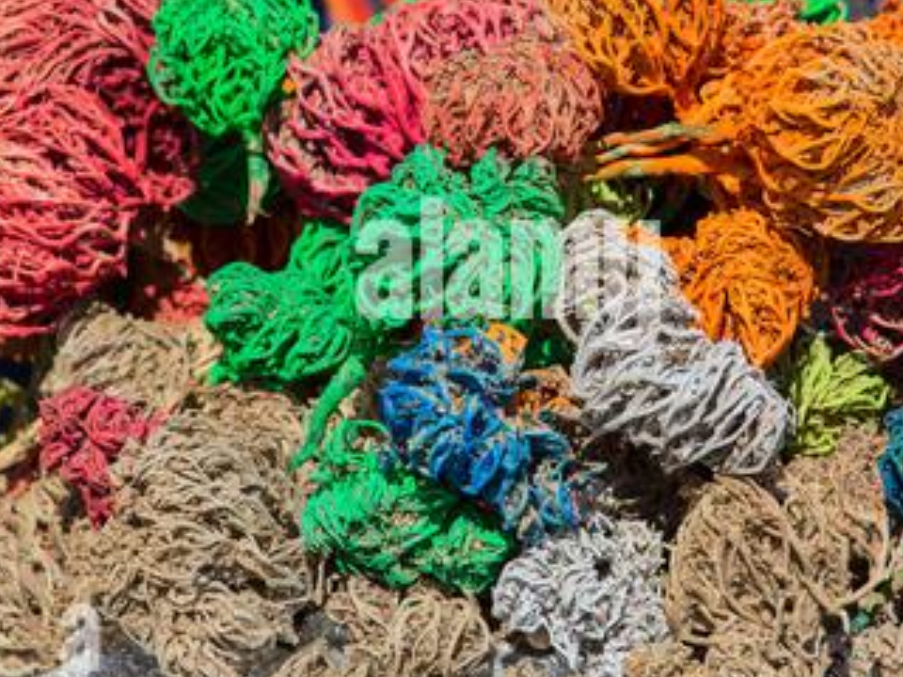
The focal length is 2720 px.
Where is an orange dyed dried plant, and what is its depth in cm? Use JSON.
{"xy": [805, 136], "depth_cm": 77.6}
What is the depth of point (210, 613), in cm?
77.9
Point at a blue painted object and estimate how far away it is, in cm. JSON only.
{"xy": [478, 432], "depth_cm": 76.0}
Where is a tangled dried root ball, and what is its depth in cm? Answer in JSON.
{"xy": [207, 540], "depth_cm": 77.4}
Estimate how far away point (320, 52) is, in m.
0.821
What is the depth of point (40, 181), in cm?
81.4
